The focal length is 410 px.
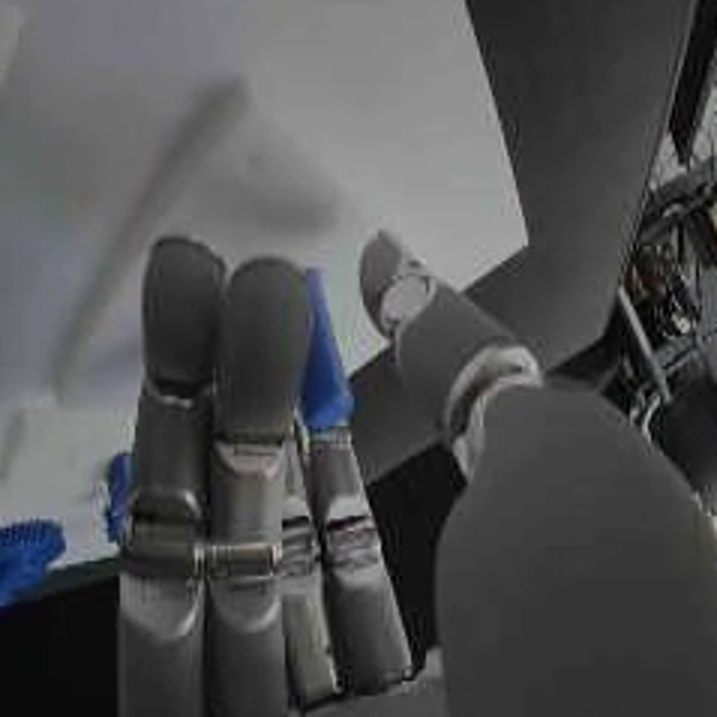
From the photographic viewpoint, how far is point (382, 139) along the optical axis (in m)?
0.11

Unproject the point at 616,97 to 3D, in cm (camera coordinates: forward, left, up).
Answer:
(13.2, -9.8, 9.0)

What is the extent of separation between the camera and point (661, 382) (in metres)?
0.87

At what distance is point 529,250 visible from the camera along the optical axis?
0.22 meters

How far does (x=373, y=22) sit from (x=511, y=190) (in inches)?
3.82

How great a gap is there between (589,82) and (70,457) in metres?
0.25

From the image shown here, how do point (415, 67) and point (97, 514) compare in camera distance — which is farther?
point (97, 514)

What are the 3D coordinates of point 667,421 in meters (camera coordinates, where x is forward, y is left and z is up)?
(0.948, -0.898, -0.113)

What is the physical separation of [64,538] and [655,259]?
4.400 feet

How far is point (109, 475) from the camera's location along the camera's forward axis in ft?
0.62

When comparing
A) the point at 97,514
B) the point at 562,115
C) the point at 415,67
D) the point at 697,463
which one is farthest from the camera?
the point at 697,463

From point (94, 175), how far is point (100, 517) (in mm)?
223

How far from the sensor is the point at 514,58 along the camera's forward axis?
109mm

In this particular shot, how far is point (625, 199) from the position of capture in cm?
20.5

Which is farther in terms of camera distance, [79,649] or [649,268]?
[649,268]

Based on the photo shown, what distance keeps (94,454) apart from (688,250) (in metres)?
1.47

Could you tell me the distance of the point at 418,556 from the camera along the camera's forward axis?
5.485 ft

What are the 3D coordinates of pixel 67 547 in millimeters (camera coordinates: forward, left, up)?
(245, 222, -100)

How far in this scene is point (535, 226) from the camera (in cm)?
19.7

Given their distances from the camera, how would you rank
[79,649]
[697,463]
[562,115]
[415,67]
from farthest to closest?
[697,463]
[79,649]
[562,115]
[415,67]

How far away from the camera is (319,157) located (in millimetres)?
110

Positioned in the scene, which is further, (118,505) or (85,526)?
(85,526)

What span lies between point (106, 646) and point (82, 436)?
700mm
